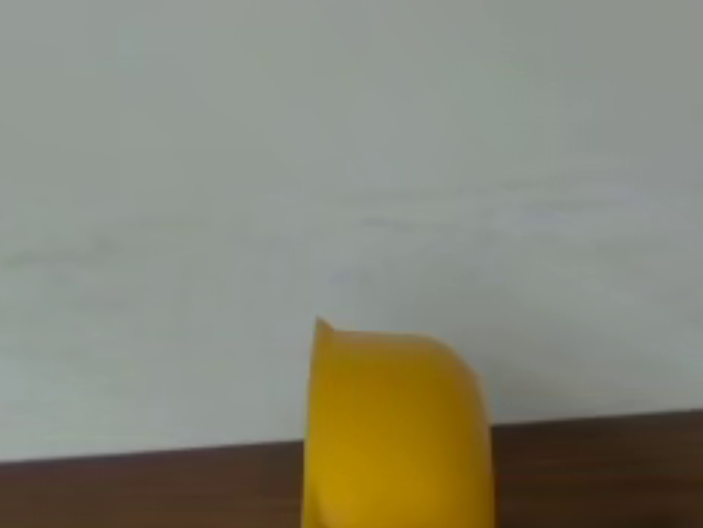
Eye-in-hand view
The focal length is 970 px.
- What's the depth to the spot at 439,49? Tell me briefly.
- The spot at 439,49 is at a depth of 39.4 centimeters.
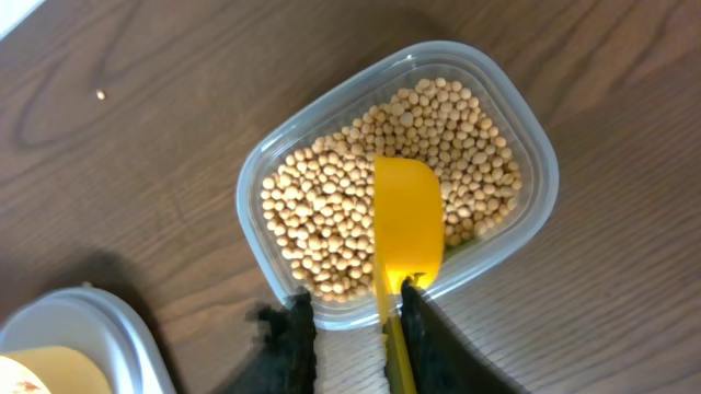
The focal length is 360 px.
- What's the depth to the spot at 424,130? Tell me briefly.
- The spot at 424,130 is at a depth of 20.9 centimeters.
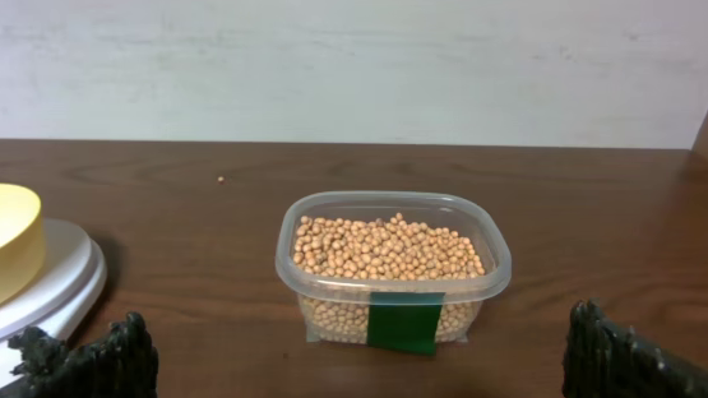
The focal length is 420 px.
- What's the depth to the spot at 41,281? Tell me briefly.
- The spot at 41,281 is at a depth of 28.7 centimeters.
